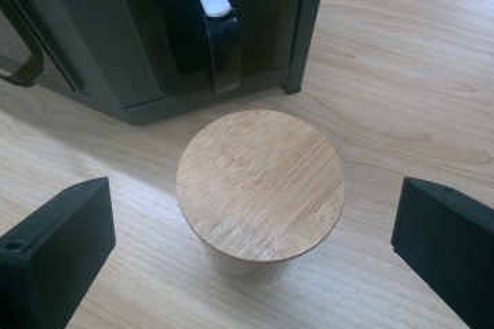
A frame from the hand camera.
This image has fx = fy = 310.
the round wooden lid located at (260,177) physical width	6 cm
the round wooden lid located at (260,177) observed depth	11 cm
